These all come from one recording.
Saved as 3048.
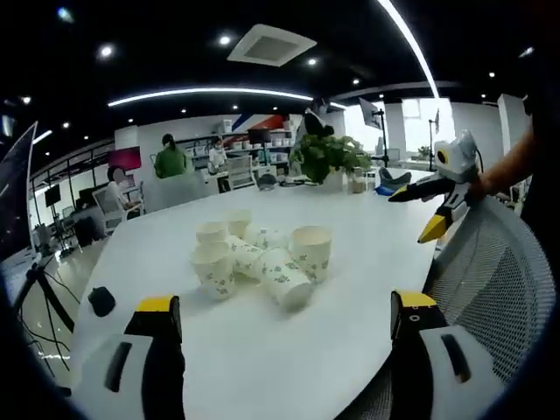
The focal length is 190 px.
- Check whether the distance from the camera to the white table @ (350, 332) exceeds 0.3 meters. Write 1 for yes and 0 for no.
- 0
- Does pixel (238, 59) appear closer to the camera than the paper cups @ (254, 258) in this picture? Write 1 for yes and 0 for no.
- 0
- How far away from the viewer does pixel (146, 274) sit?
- 0.34 meters
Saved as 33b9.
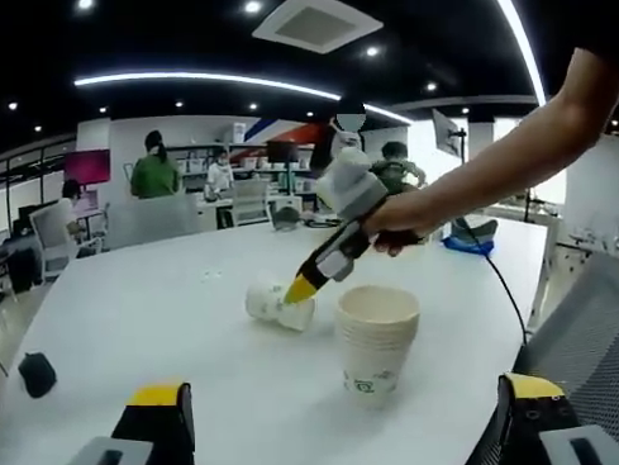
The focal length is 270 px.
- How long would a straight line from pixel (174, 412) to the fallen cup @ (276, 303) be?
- 0.29 meters
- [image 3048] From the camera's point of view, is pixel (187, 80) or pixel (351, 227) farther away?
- Pixel (187, 80)
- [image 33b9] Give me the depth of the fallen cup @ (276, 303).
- 0.36 meters
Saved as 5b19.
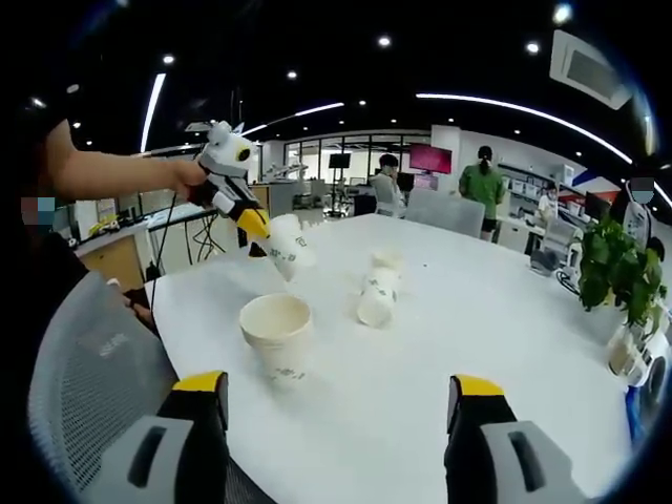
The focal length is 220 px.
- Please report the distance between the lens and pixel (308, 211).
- 5.24 meters
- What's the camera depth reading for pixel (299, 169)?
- 5.09 meters
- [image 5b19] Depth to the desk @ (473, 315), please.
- 0.38 meters
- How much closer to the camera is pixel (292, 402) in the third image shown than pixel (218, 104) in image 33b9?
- 4.89 meters
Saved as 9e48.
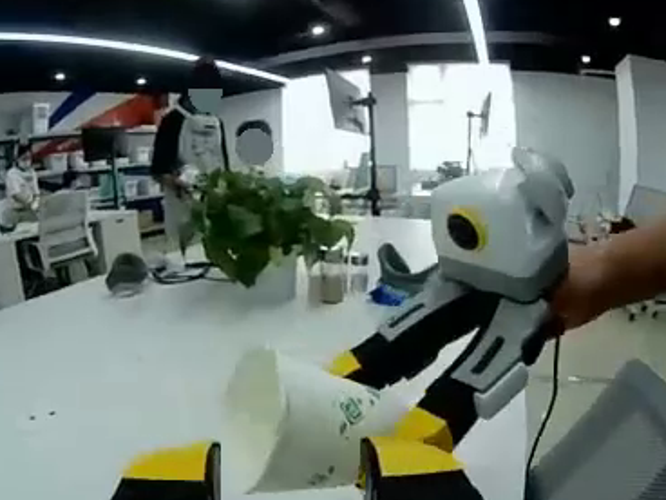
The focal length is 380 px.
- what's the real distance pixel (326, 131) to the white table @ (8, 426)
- 5.93 meters
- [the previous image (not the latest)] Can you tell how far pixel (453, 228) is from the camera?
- 1.05 meters
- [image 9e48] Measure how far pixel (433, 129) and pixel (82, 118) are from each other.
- 5.51 meters
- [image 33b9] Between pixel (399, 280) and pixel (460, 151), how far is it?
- 2.24 meters
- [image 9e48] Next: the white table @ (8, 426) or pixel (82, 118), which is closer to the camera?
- The white table @ (8, 426)
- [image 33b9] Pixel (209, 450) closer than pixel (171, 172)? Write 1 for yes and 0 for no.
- 1
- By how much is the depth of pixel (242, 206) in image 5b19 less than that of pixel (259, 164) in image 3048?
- 3.95 meters
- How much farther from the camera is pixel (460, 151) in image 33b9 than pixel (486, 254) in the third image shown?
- 1.44 meters
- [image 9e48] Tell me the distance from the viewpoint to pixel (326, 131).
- 5.87 meters
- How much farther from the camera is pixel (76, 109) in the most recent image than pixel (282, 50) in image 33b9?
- 1.49 meters
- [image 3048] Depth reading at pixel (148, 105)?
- 3.13 meters
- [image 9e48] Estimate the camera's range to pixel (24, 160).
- 3.18 meters
